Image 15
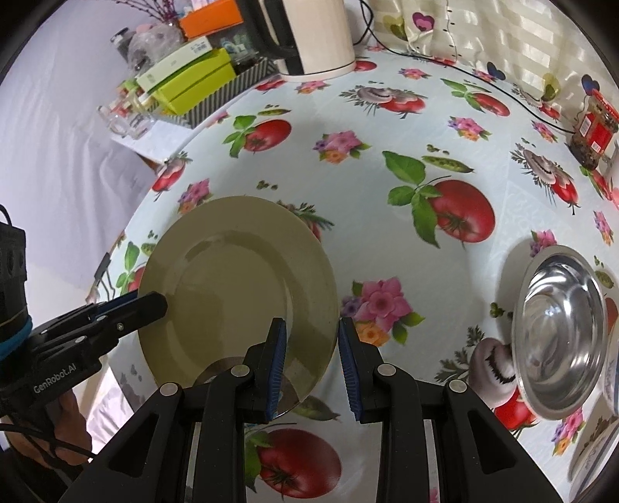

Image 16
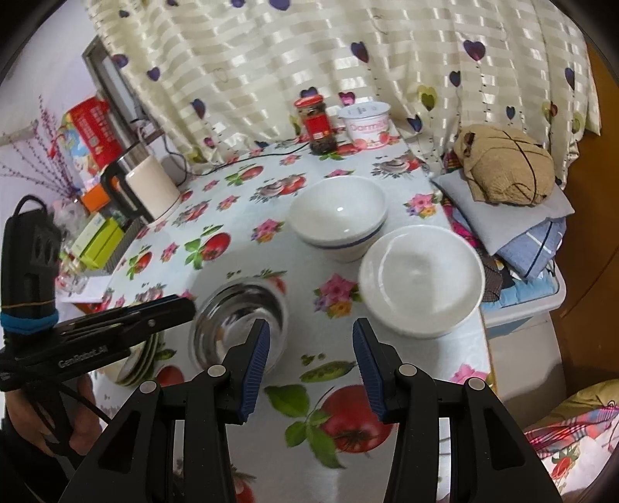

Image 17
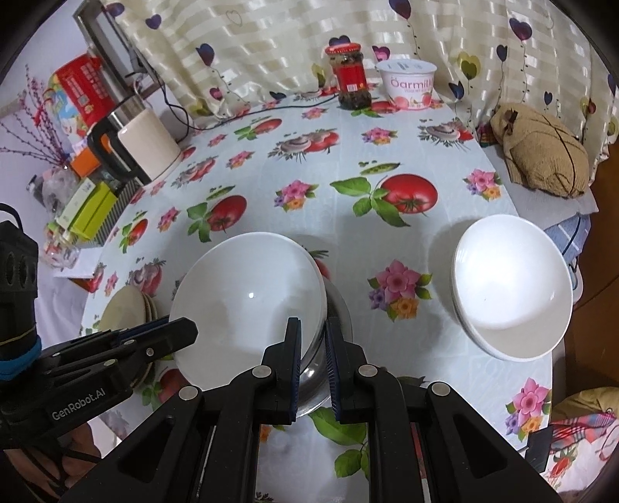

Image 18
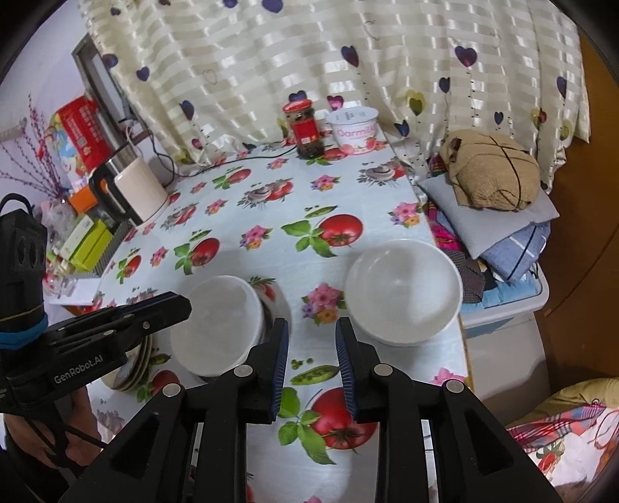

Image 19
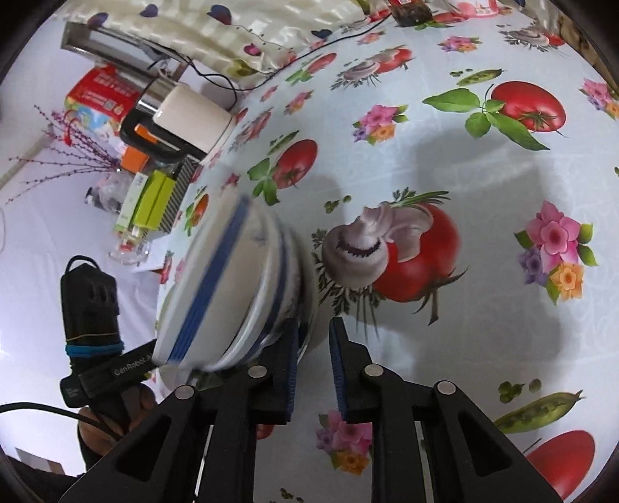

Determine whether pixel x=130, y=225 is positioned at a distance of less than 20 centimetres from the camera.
no
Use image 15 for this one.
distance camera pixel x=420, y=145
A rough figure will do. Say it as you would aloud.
twenty-one centimetres
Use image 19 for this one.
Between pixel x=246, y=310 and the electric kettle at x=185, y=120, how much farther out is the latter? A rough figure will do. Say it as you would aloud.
twenty-eight centimetres
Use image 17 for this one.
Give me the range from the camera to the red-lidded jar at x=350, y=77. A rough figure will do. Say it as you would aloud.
thirty-two centimetres
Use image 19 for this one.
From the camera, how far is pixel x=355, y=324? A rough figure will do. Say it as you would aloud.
fifteen centimetres
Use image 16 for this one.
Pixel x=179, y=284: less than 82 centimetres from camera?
yes
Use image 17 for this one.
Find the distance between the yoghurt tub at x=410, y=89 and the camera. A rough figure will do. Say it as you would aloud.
thirty centimetres
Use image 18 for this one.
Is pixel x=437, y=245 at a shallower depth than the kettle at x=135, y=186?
yes
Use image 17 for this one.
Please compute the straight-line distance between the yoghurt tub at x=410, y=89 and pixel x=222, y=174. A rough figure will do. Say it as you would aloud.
thirty-seven centimetres
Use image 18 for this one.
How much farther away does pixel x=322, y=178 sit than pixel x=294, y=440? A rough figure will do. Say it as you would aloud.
twenty-six centimetres
